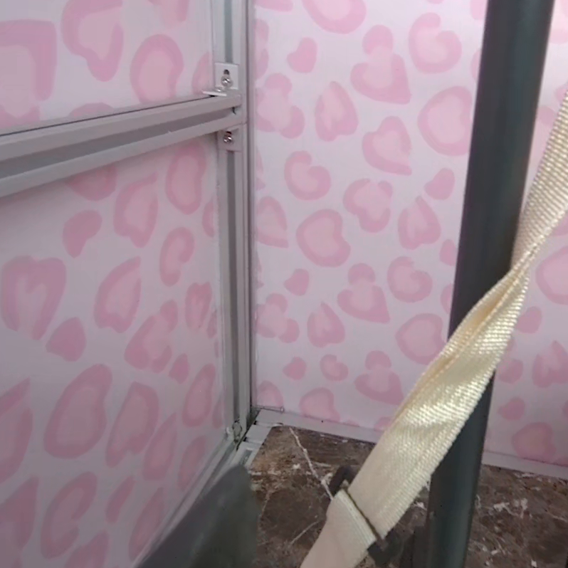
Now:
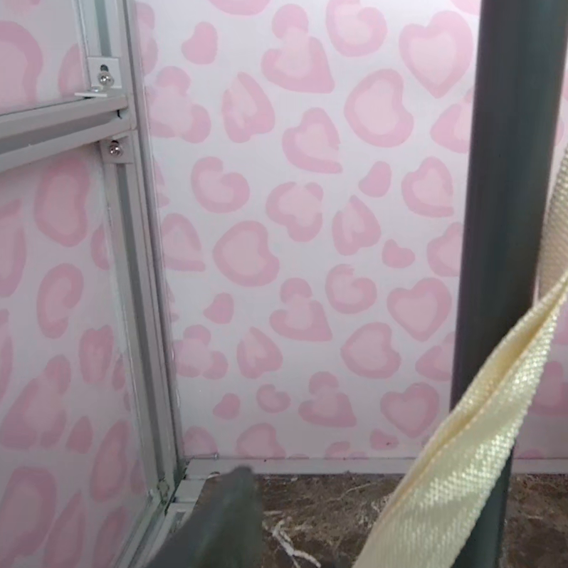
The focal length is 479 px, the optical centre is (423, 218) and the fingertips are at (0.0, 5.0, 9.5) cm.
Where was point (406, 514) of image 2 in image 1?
[402, 429]
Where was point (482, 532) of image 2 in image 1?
[459, 457]
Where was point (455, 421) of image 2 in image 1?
[440, 361]
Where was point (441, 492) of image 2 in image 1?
[428, 416]
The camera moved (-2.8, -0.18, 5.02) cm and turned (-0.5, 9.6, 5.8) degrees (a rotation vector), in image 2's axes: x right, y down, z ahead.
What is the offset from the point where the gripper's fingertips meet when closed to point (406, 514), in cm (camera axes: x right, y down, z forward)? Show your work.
Same point in image 1: (402, 429)
Lens distortion: small
Without the rotation = (402, 429) rotated by (0.5, -9.6, -5.8) degrees = (342, 433)
Parallax in y = 433 - 514 = -81 px
Pixels from centre = 433 - 218 = 215 px
Depth = (focal length * move down - pixels from centre * move ahead) / parallax = (479 * (-0.18) - 215 * 5.02) / (-81) = (-86.22 - 1079.3) / (-81) = -1165.52 / (-81) = 14.4 cm
Right of the camera ~ -0.5 cm
Down from the camera ~ 8.4 cm
From the fingertips = (right, down, depth) - fingertips = (-0.5, 8.4, 14.4) - (0.0, 5.0, 9.5) = (-0.5, 3.4, 4.9) cm
Between the fingers? no
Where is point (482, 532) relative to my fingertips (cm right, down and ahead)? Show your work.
Same point in image 1: (459, 457)
Lens distortion: small
Without the rotation = (459, 457) rotated by (0.5, -9.6, -5.8) degrees = (402, 450)
Parallax in y = 450 - 532 = -82 px
Pixels from centre = 450 - 218 = 232 px
Depth = (focal length * move down - pixels from centre * move ahead) / parallax = (479 * (-0.18) - 232 * 5.02) / (-82) = (-86.22 - 1164.64) / (-82) = -1250.86 / (-82) = 15.3 cm
Right of the camera ~ 1.9 cm
Down from the camera ~ 9.5 cm
From the fingertips = (right, down, depth) - fingertips = (1.9, 9.5, 15.3) - (0.0, 5.0, 9.5) = (1.9, 4.5, 5.8) cm
Between the fingers? no
